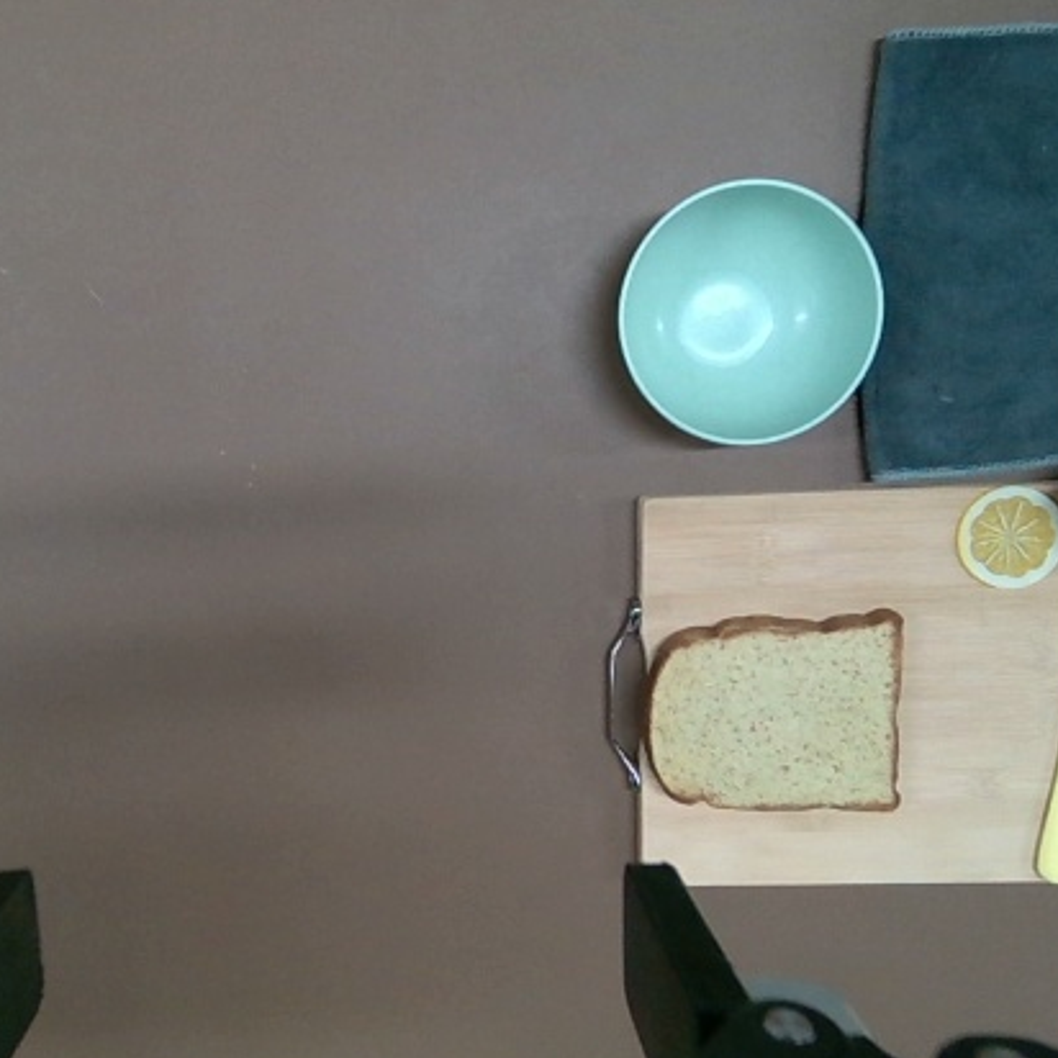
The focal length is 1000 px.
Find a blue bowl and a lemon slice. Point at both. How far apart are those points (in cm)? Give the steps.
Blue bowl: pixel (748, 291), depth ≈ 54.3 cm
Lemon slice: pixel (1013, 530), depth ≈ 55.2 cm
Gap across the image ≈ 20.1 cm
Depth gap = 55.2 - 54.3 = 0.9 cm
Total distance = √(gap across the image² + depth gap²) = √(20.1² + 0.9²) = 20.1 cm
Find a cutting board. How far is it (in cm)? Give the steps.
Pixel: (835, 553)
Edge pixels: (927, 489), (927, 882)
Span in pixels = 882 - 489 = 393 px
Real span ≈ 23.6 cm
Depth = focal length · real span / span in pixels = 1000 · 23.6 / 393 = 60.1 cm
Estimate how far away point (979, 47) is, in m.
0.524
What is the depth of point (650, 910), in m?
0.132
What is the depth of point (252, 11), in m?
0.544
